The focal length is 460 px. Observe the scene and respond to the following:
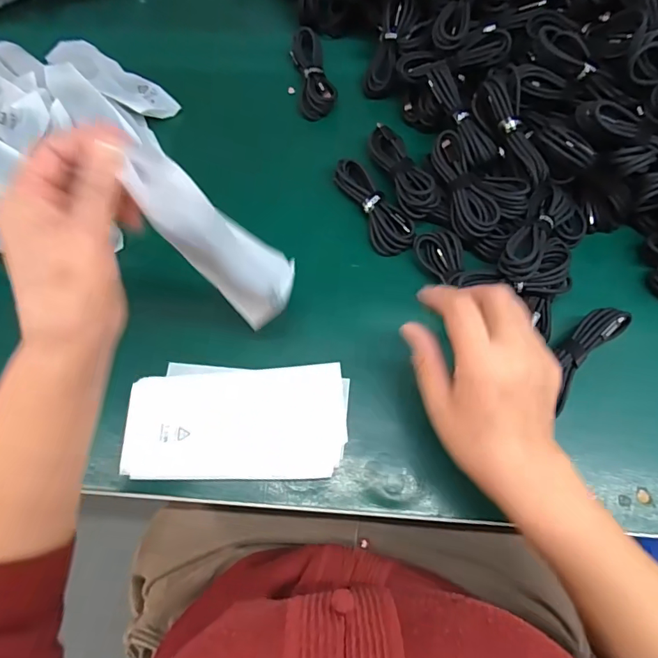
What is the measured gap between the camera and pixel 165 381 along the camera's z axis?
39.6 cm

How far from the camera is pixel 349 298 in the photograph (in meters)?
0.512

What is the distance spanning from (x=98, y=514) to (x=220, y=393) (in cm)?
30.9

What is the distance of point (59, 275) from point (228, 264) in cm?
10.1

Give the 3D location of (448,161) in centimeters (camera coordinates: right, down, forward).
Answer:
(11.2, -15.7, 43.2)

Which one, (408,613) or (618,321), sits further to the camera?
(618,321)

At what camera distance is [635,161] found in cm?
36.2

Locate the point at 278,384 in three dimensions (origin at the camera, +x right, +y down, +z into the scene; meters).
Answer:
(-0.044, 0.048, 0.402)

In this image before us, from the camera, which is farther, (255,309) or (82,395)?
(255,309)

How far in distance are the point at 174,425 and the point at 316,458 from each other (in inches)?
4.79

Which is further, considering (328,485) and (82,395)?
(328,485)

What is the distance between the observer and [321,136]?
1.649ft

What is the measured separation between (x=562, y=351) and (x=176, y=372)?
1.084ft

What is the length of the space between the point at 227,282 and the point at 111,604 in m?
0.488

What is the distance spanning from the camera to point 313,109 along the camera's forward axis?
49.5 centimetres

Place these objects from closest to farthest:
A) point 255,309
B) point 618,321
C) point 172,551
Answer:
1. point 255,309
2. point 618,321
3. point 172,551

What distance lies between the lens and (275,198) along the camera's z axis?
1.619 feet

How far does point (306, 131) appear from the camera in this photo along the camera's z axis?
0.503 meters

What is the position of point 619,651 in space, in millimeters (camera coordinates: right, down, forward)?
(176, 195, 277)

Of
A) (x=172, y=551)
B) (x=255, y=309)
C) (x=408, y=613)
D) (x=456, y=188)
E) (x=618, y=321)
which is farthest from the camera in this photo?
(x=172, y=551)

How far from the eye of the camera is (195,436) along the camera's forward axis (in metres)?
0.382

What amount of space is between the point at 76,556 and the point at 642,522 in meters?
0.595

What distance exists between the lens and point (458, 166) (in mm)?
432
